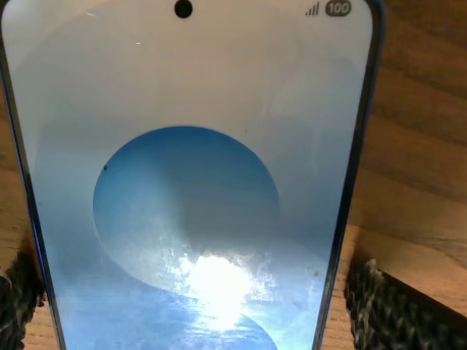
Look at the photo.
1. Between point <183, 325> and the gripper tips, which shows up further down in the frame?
point <183, 325>
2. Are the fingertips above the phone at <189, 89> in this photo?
no
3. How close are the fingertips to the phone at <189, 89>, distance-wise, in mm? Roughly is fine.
57
